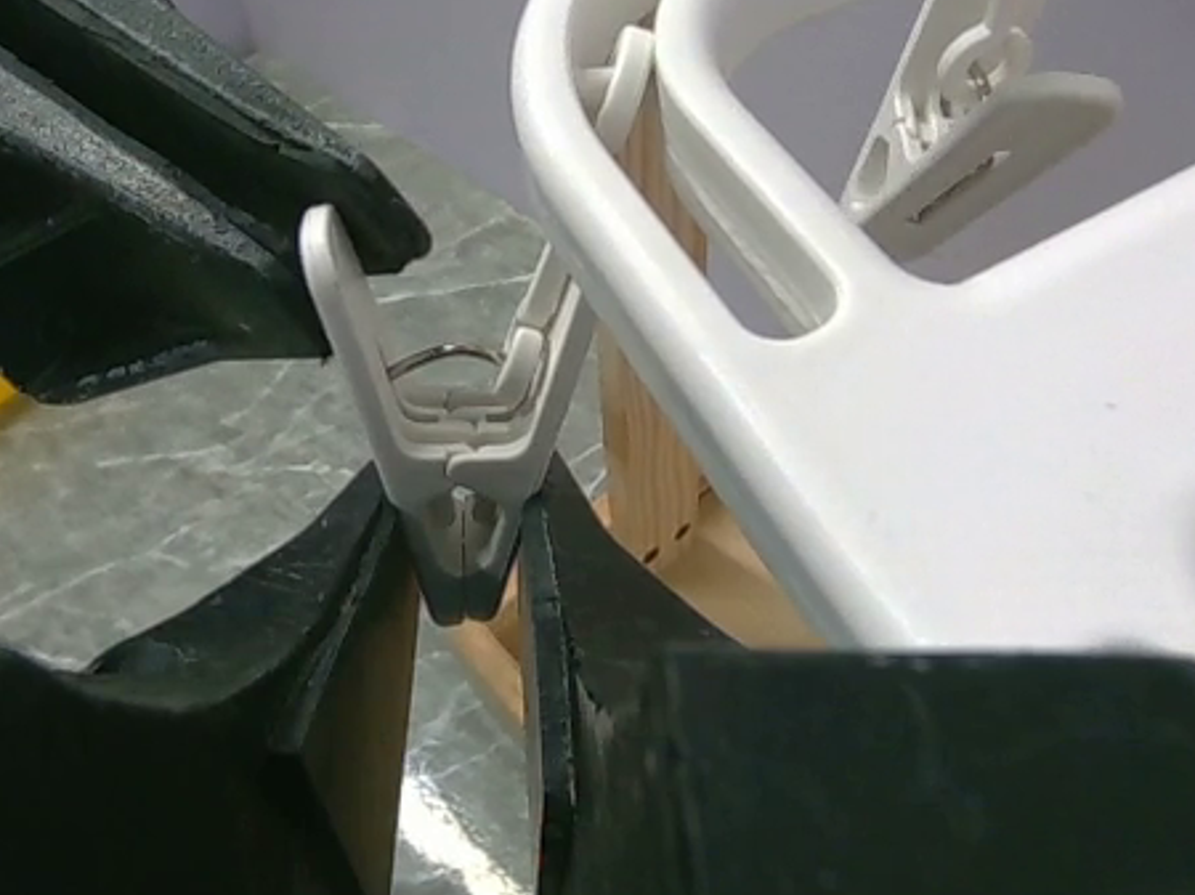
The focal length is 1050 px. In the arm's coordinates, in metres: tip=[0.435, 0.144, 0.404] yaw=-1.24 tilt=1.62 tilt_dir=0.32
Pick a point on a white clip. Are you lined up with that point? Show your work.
White clip: at (460, 452)
Spot straight below the gripper: (469, 464)
Error right in the image ≈ 0.005 m
Error up in the image ≈ -0.021 m
Image right, in the arm's axes = (cos(yaw), sin(yaw)) = (cos(-1.24), sin(-1.24)) = (0.325, -0.946)
Image up, in the arm's axes = (-sin(yaw), cos(yaw)) = (0.946, 0.325)
Move = error right × image right + error up × image up = 0.005 × (0.325, -0.946) + (-0.021) × (0.946, 0.325) = (-0.018, -0.012) m
New position = tip + move = (0.435, 0.144) + (-0.018, -0.012) = (0.417, 0.132) m
Length of the move = √((-0.018)² + (-0.012)²) = 0.022 m
Lined up (within 0.02 m)? 0.022 ≥ 0.02, so no
